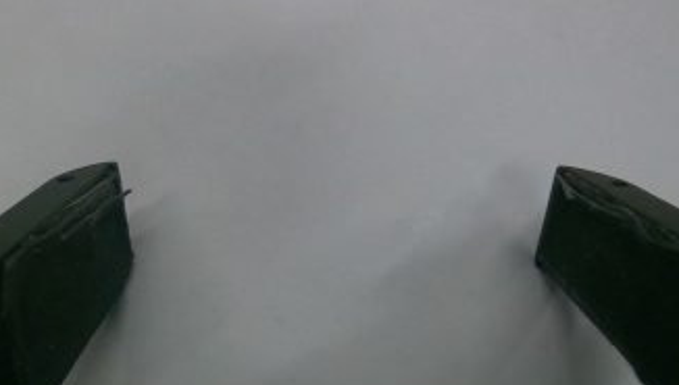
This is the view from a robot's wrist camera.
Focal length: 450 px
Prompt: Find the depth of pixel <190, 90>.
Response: About 11.8 cm

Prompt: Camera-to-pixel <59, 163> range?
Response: About 10.7 cm

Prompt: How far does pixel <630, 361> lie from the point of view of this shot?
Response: About 7.3 cm

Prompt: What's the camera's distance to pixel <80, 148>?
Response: About 10.9 cm

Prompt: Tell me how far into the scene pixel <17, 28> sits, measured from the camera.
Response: About 11.9 cm

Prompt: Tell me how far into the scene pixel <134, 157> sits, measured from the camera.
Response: About 11.0 cm

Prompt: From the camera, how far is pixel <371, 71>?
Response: About 12.7 cm

